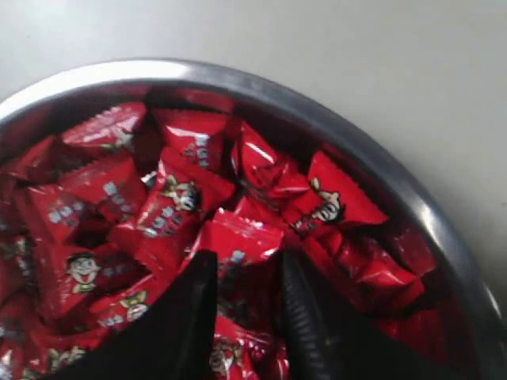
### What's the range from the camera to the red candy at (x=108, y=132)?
13.9cm

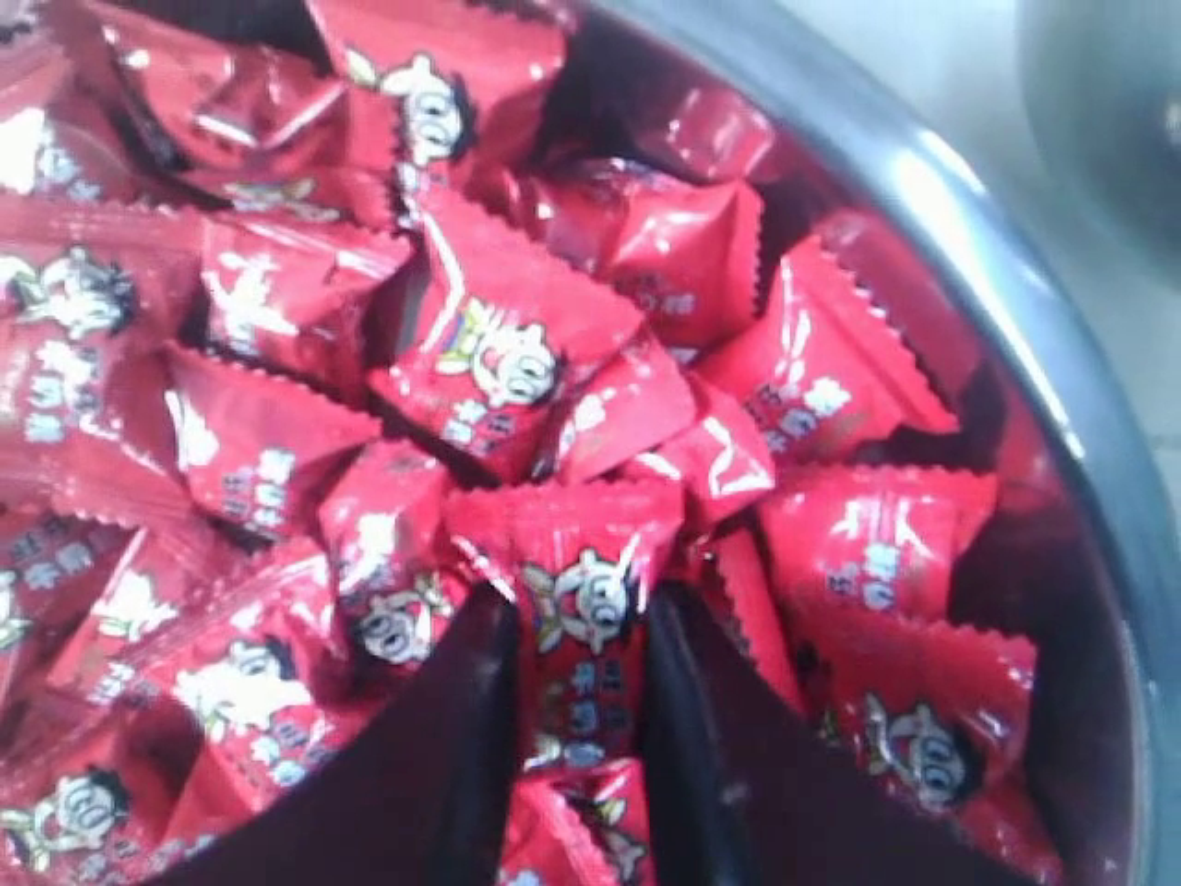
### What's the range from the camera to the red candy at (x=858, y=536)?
11.8cm

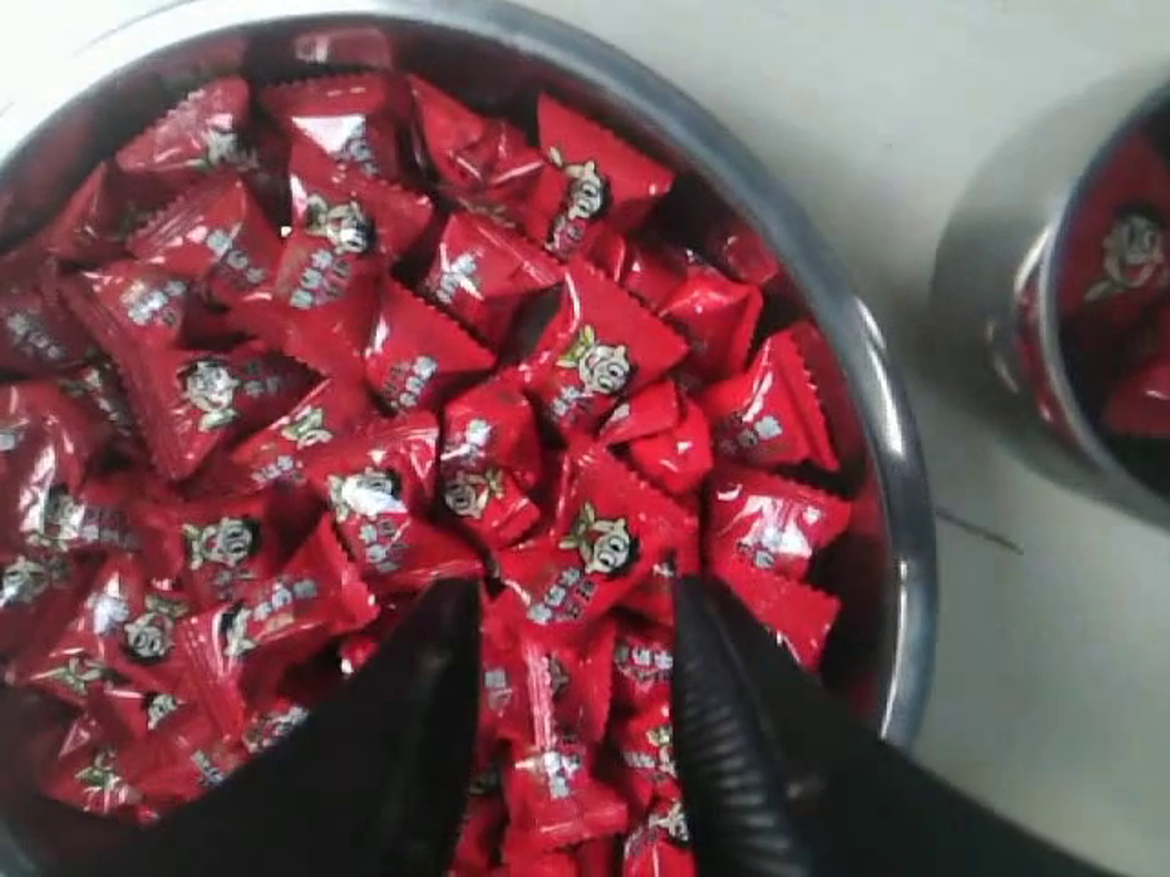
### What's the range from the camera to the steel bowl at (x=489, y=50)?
16.6cm

